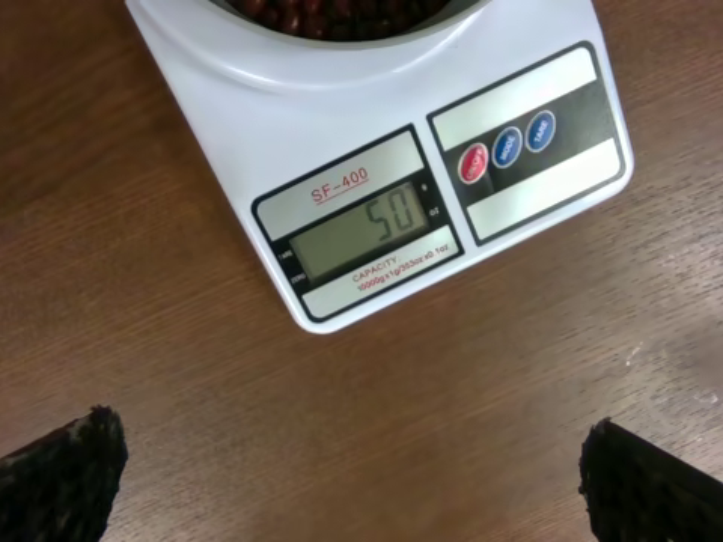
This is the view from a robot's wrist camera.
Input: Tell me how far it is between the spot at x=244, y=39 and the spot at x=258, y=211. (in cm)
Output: approx. 5.8cm
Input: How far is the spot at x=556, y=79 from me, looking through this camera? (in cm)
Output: approx. 18.3cm
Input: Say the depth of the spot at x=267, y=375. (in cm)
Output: approx. 21.5cm
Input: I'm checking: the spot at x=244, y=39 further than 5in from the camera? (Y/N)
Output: Y
